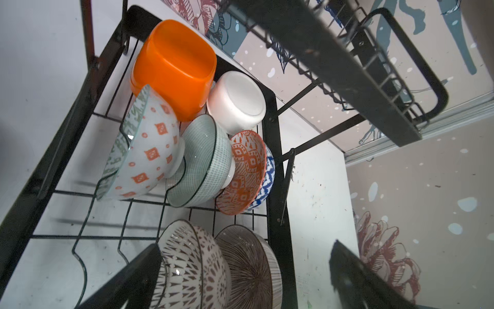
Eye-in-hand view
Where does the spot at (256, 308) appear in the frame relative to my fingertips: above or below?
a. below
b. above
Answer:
a
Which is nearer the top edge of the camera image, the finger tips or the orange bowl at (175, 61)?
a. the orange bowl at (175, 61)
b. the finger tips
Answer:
a
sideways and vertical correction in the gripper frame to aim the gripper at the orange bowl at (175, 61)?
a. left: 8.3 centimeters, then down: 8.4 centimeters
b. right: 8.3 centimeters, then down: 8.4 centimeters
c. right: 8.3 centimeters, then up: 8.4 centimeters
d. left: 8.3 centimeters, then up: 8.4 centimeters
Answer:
d
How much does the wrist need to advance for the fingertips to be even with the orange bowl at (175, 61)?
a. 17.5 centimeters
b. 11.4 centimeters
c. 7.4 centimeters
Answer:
a
